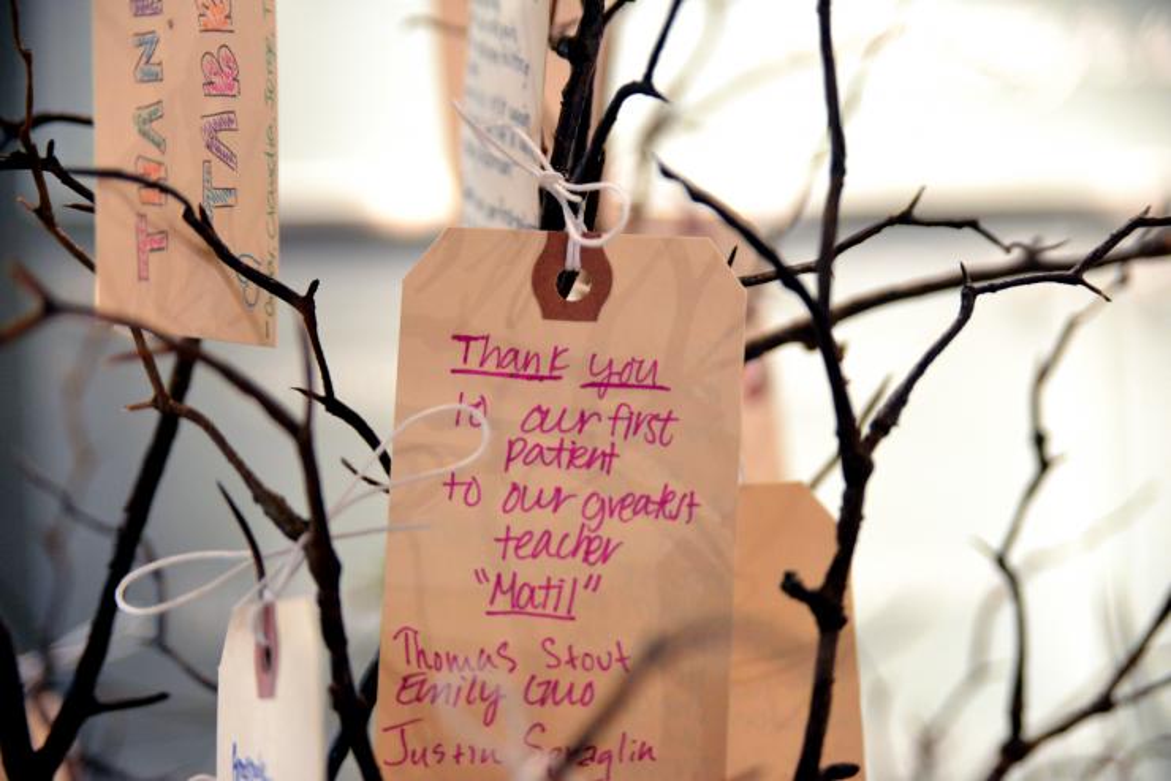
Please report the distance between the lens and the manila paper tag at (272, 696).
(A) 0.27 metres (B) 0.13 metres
A
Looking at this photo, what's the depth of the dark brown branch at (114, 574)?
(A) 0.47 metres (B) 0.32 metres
B
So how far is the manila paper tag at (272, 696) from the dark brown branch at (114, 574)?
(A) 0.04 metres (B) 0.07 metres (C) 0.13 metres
B
